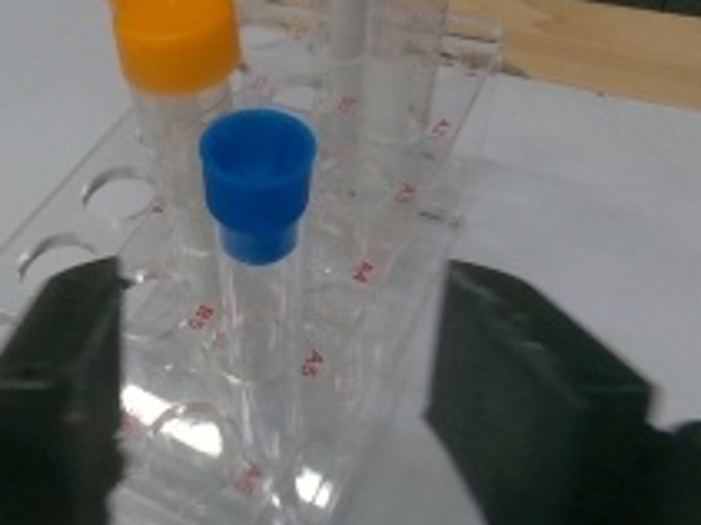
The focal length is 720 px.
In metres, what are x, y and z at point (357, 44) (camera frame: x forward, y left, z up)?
(0.191, -0.001, 0.056)

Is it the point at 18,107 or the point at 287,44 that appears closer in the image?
the point at 287,44

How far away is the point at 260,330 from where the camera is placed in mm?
127

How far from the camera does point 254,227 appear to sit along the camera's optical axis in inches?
4.07

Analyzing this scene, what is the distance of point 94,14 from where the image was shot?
1.128ft

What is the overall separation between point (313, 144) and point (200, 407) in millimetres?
54

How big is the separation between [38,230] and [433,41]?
0.312 ft

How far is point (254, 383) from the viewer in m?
0.131

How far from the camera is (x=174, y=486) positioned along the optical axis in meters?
0.116

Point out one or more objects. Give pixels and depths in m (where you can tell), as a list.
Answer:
- clear rack [237, 430]
- blue-capped tube [260, 260]: 0.111 m

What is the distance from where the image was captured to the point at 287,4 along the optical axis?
210 millimetres

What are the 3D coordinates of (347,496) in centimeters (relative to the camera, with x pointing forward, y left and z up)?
(19.0, 0.1, -6.1)

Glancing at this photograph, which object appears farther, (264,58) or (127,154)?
(264,58)

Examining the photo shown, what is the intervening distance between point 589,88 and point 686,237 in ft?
0.347

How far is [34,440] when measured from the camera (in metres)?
0.067

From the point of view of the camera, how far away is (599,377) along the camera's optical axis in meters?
0.076
